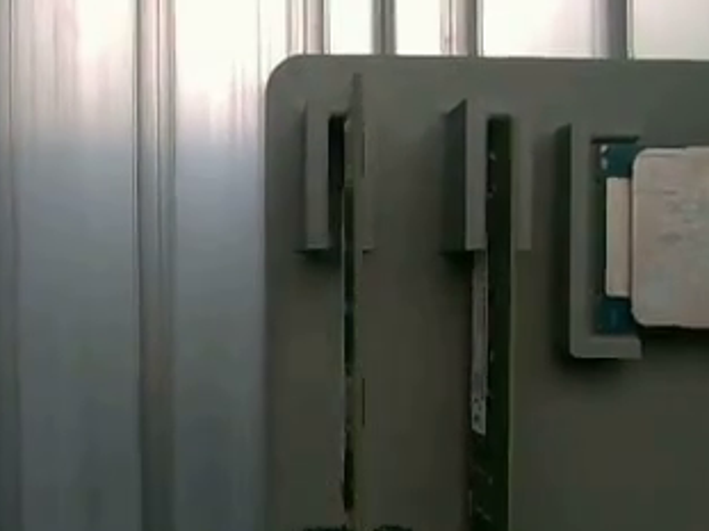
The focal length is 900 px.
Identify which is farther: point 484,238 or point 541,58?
point 541,58

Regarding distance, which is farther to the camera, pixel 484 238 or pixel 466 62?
pixel 466 62

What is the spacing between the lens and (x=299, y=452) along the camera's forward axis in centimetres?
22.7

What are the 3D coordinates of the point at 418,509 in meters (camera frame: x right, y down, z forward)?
(0.016, 0.062, 0.227)

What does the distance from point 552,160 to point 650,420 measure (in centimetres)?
7.0

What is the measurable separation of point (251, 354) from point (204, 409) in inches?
0.73

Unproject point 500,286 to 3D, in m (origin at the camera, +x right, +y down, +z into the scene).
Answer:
(0.033, 0.005, 0.207)

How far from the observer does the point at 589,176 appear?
22.3 centimetres

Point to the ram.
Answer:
(352, 295)

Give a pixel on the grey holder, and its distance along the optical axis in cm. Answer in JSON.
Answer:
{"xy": [657, 477], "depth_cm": 23.3}

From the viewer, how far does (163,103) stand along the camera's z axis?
23.0cm

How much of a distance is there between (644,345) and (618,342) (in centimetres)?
1.5

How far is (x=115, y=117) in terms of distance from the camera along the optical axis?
227 millimetres

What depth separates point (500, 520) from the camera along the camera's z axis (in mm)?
208

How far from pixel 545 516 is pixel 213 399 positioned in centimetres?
8.9

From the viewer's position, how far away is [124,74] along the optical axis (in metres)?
0.228

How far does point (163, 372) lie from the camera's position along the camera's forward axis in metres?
0.229

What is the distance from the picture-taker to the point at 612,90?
0.768 ft
